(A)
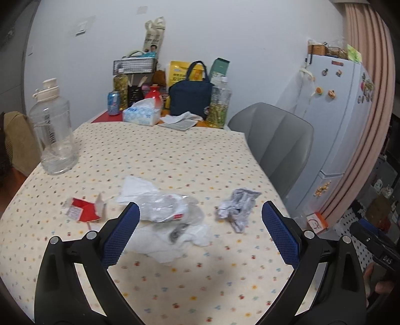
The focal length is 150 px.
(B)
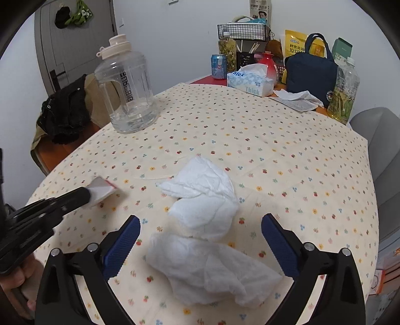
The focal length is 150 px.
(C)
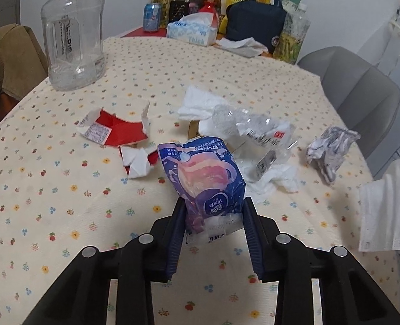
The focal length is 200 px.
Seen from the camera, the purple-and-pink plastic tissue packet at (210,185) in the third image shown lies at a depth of 12.1 cm.
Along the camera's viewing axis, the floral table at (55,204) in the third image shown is 15.0 cm out.
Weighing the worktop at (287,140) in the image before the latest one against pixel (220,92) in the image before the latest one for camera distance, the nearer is the worktop at (287,140) in the image before the latest one.
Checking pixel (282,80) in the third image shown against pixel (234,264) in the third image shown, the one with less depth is pixel (234,264) in the third image shown.
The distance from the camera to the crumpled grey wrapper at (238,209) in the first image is 23.9 cm.
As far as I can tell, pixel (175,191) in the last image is 18.6 cm from the camera.
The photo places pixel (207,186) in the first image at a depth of 34.0 cm.
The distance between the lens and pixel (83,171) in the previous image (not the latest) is 24.9 cm.
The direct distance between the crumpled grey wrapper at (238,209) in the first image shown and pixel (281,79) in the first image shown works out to 118.4 cm.
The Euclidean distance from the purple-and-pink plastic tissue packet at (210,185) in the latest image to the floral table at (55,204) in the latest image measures 15.5 cm.
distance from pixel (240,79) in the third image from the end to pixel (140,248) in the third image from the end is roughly 110.8 cm
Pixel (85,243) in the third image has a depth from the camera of 13.5 cm.
